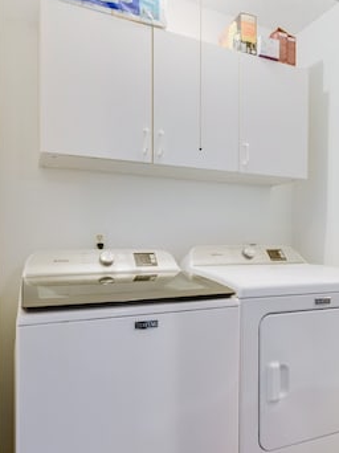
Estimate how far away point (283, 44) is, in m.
2.037
